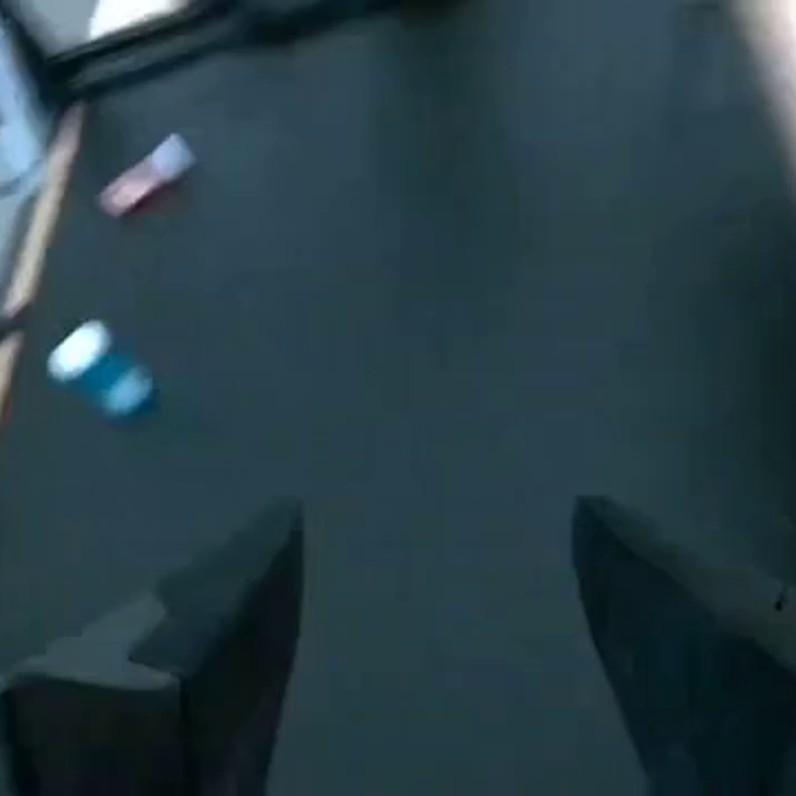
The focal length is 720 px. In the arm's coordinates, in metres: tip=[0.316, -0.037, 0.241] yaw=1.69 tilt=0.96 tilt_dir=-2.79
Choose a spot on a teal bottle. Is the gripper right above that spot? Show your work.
Teal bottle: at (100, 370)
Where the gripper would land: (570, 732)
Offset right in the image ≈ -0.244 m
Offset up in the image ≈ 0.205 m
Image right, in the arm's axes = (cos(yaw), sin(yaw)) = (cos(1.69), sin(1.69)) = (-0.119, 0.993)
Image up, in the arm's axes = (-sin(yaw), cos(yaw)) = (-0.993, -0.119)
Move = offset right * image right + offset up * image up = -0.244 * (-0.119, 0.993) + 0.205 * (-0.993, -0.119) = (-0.175, -0.267) m
Target = tip + move = (0.316, -0.037) + (-0.175, -0.267) = (0.141, -0.304) m
Length of the move = sqrt((-0.175)^2 + (-0.267)^2) = 0.319 m
Lined up (within 0.02 m)? 0.319 >= 0.02, so no
